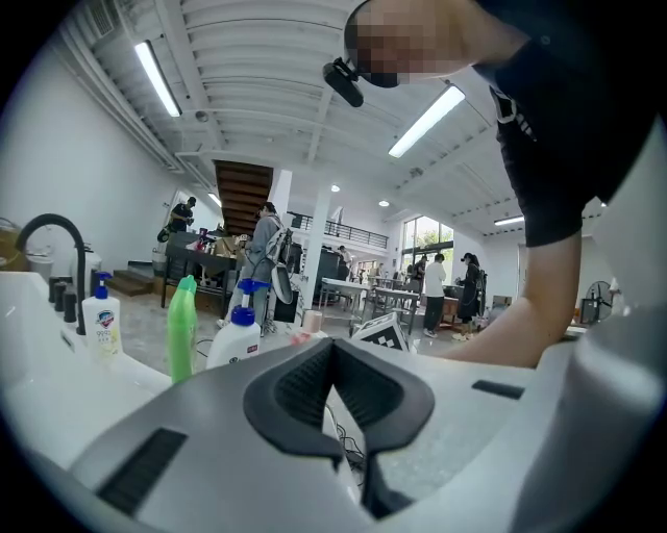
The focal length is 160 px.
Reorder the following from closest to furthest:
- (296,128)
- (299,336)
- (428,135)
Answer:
(299,336), (428,135), (296,128)

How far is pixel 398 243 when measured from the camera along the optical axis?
4.406 metres

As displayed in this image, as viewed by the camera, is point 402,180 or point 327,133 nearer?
point 327,133

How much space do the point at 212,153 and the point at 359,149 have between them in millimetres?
3075

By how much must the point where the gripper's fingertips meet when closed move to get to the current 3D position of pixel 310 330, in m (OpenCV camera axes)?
(-0.044, 0.056, 0.128)

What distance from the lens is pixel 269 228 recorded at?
1.534 meters

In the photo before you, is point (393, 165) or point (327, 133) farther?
point (393, 165)

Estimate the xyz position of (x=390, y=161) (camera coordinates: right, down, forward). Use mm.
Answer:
(1111, -1936, 2609)

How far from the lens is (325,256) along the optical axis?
298.2 centimetres

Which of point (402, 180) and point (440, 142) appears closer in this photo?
point (440, 142)

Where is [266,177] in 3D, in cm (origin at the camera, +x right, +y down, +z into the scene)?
(-148.4, -190.8, 311.1)

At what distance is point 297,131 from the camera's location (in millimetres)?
2198

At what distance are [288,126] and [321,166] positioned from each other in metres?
0.928

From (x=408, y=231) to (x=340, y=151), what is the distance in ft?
10.284

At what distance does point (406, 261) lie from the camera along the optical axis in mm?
4347

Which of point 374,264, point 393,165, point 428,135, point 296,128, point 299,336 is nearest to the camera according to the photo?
point 299,336

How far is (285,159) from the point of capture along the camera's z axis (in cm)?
255.5

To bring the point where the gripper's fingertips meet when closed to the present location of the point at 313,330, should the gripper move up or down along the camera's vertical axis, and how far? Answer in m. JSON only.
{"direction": "down", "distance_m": 0.056}

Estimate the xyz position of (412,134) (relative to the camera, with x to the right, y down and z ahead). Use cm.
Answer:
(98.1, -157.5, 148.6)

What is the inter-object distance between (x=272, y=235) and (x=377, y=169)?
2.494 metres

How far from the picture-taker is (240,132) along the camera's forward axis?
204.1cm

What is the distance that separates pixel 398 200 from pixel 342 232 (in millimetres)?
1682

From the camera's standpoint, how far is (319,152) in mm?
2505

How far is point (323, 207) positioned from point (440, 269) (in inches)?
101.73

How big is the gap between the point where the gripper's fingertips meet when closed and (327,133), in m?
3.073

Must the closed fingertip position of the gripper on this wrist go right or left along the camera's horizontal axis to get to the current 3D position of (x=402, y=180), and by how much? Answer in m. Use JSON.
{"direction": "right", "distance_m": 1.465}

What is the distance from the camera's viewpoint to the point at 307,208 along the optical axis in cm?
399.8
